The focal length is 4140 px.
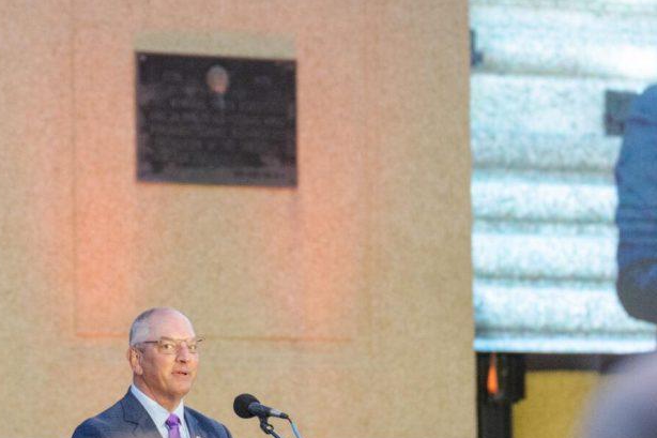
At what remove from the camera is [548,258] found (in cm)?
1918

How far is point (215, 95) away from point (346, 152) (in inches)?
30.3

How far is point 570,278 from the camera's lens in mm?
19239

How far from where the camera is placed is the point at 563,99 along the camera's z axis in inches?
764

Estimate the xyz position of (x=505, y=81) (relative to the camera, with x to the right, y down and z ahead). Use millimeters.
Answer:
(830, -642, 19416)

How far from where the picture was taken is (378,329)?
1881 centimetres

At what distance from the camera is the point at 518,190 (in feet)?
63.2

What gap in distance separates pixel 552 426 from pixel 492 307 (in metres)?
1.14

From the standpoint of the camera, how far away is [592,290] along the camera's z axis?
19.2 metres

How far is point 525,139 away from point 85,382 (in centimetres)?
273

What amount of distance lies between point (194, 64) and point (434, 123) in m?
1.34

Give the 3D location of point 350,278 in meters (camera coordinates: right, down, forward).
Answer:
(0.10, 0.27, 18.71)

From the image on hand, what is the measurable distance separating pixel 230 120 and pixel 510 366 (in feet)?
7.15

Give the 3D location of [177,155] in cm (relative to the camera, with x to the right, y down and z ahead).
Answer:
(-67, -28, 1825)

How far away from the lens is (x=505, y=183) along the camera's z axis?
1929 centimetres

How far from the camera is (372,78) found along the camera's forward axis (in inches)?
746

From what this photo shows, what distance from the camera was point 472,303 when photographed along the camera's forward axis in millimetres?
19168

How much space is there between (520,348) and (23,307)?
8.85 ft
